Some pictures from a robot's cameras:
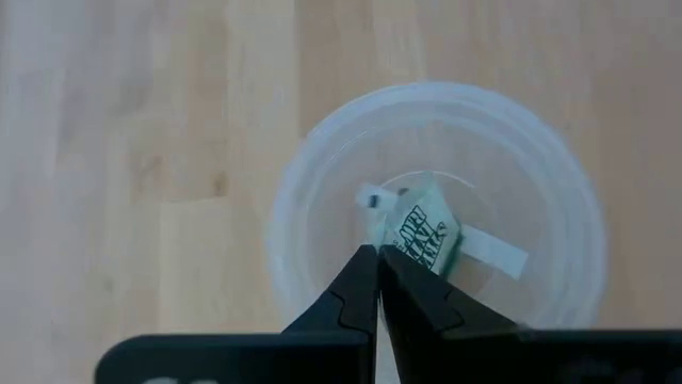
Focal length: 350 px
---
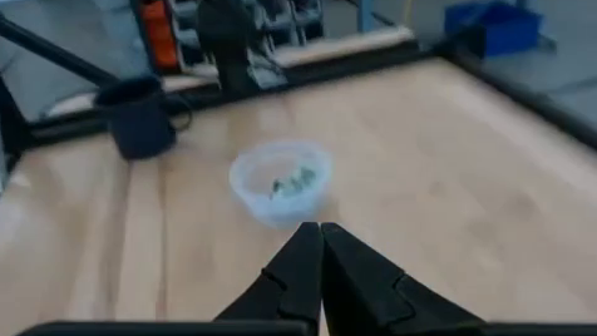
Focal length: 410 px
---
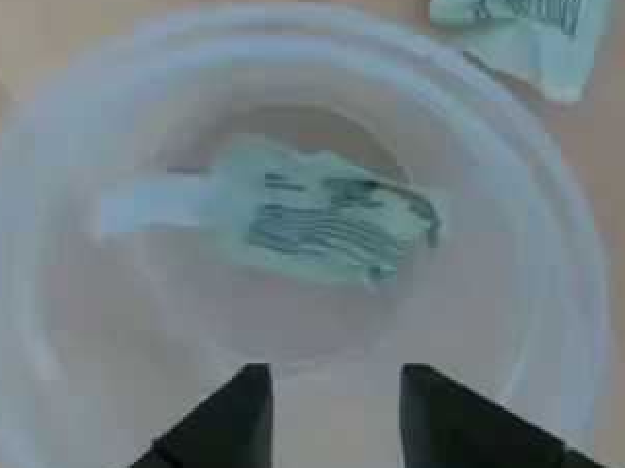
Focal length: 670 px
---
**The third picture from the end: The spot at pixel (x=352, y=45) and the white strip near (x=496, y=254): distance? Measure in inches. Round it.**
5 inches or so.

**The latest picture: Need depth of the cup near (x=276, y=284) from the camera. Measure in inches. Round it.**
Estimated at 6 inches.

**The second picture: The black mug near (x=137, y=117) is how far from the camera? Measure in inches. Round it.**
21 inches, roughly.

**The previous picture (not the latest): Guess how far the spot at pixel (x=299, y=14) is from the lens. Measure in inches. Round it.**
89 inches.

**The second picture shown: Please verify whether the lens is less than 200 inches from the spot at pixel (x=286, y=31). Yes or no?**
yes

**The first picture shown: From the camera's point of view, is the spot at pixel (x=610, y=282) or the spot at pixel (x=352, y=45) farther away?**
The spot at pixel (x=352, y=45), I'd say.

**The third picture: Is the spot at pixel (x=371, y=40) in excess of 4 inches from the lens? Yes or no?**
yes

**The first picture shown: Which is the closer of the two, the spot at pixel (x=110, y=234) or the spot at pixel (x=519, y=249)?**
The nearer one is the spot at pixel (x=519, y=249).

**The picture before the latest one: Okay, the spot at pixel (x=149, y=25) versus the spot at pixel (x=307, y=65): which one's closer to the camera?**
Should be the spot at pixel (x=307, y=65).

